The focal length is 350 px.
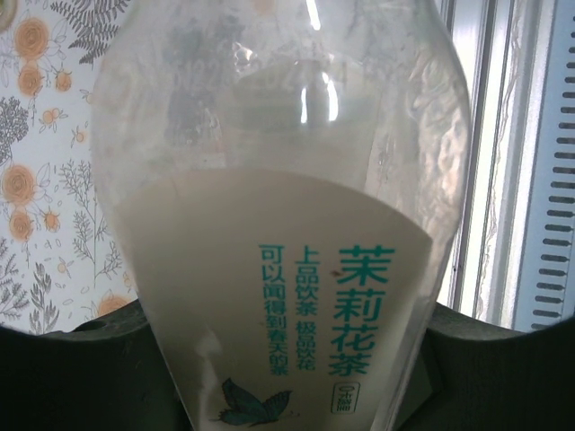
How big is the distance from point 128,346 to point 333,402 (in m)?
0.06

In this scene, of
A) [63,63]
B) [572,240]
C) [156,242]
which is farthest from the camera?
[63,63]

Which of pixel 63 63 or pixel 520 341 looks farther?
pixel 63 63

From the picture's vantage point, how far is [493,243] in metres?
0.28

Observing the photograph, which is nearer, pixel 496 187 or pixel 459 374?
pixel 459 374

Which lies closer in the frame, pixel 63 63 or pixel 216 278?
pixel 216 278

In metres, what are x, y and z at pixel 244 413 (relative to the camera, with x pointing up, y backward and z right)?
(-0.053, -0.094, -0.011)

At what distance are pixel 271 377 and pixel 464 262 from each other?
243 mm

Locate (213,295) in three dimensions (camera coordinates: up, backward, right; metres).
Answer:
(-0.017, -0.077, -0.015)

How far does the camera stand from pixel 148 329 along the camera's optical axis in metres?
0.08

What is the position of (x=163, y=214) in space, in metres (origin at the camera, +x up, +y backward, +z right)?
(0.000, -0.072, -0.025)

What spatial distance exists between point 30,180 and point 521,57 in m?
0.46

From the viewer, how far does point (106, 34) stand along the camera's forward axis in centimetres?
33.2

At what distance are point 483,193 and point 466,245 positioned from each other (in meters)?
0.04

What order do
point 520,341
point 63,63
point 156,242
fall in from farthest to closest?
point 63,63
point 156,242
point 520,341

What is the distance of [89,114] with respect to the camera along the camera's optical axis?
339 mm

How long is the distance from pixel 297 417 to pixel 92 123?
339mm

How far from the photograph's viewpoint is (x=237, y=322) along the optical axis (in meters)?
0.08

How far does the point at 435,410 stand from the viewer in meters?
0.08

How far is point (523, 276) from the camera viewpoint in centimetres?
27.2

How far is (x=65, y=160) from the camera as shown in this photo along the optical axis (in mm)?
347

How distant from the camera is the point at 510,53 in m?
0.27

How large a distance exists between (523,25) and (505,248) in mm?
171
